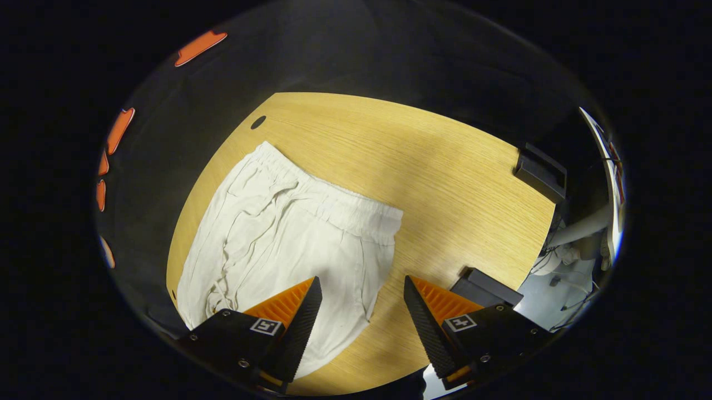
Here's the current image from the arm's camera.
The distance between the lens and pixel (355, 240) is 17.1 centimeters.
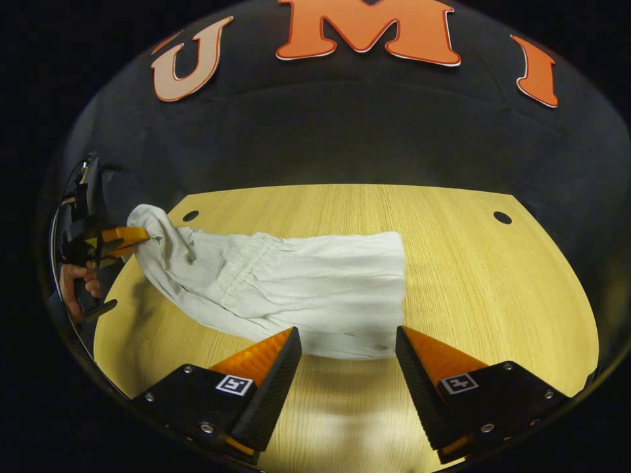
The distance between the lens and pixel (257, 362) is 9.7 centimeters.
